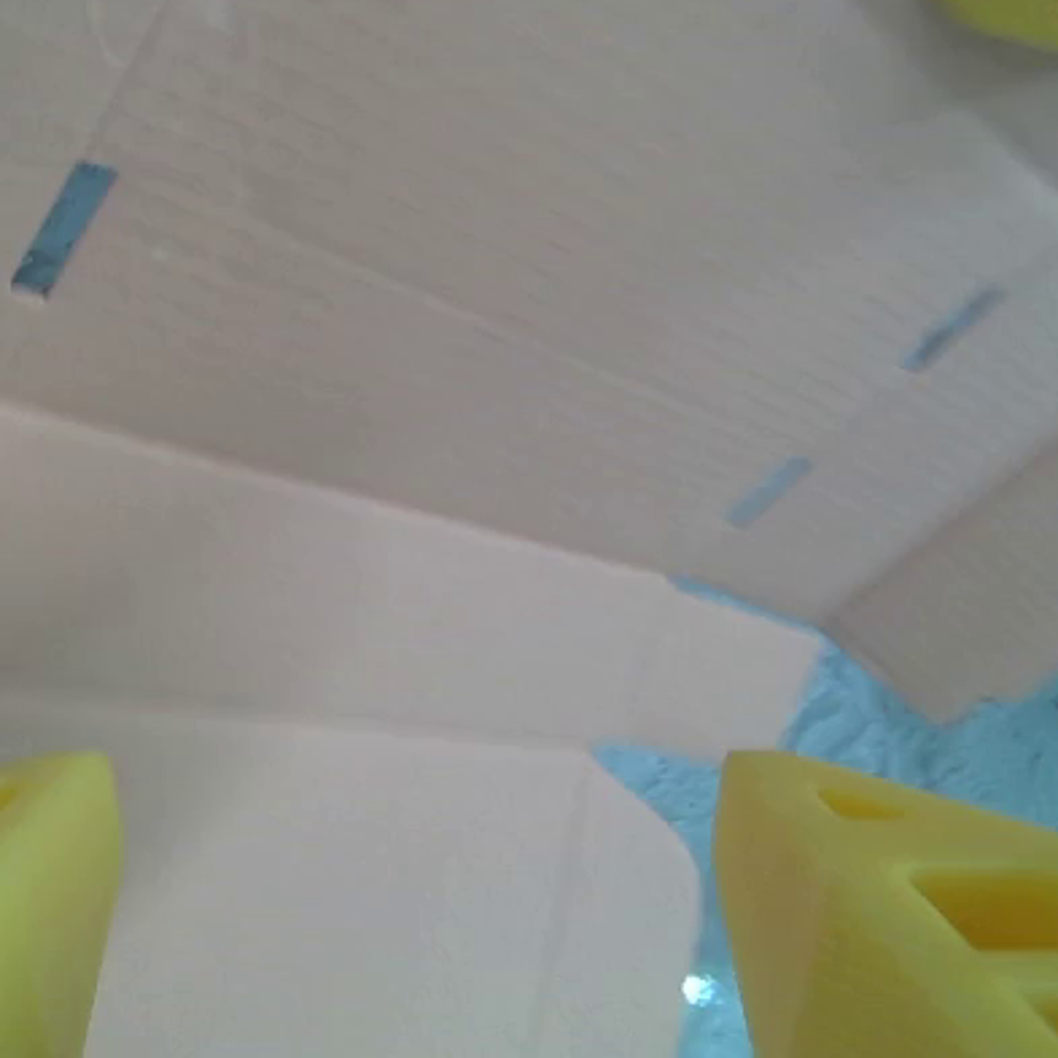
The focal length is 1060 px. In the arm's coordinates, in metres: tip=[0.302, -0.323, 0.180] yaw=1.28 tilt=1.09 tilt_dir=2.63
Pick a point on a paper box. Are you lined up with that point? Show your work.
Paper box: pixel (569, 243)
Where the gripper would land if lowered vertically: (182, 950)
Offset right in the picture: about 0.025 m
Offset up in the picture: about 0.080 m
Picture right, in the arm's axes = (cos(yaw), sin(yaw)) = (cos(1.28), sin(1.28)) = (0.287, 0.958)
Picture up, in the arm's axes = (-sin(yaw), cos(yaw)) = (-0.958, 0.287)
Move = offset right * picture right + offset up * picture up = 0.025 * (0.287, 0.958) + 0.080 * (-0.958, 0.287) = (-0.069, 0.047) m
Target = tip + move = (0.302, -0.323) + (-0.069, 0.047) = (0.233, -0.276) m
Length of the move = sqrt((-0.069)^2 + 0.047^2) = 0.083 m
Lined up (within 0.02 m)? 0.083 >= 0.02, so no
